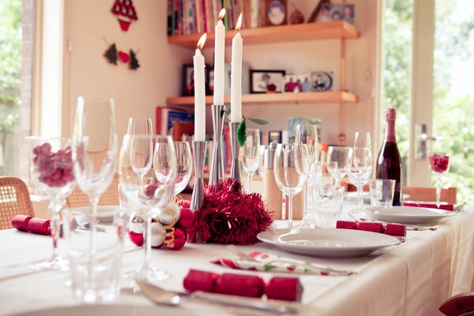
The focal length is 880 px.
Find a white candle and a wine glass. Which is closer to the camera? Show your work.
White candle: pixel (236, 77), depth ≈ 180.5 cm
Wine glass: pixel (148, 192), depth ≈ 137.0 cm
Depths: 137.0 < 180.5
Closer: wine glass
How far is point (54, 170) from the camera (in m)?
1.440
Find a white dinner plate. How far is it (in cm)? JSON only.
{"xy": [328, 241], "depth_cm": 164.3}
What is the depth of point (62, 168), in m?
1.447
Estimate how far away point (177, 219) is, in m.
1.587
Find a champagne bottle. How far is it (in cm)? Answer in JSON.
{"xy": [390, 157], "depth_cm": 246.8}
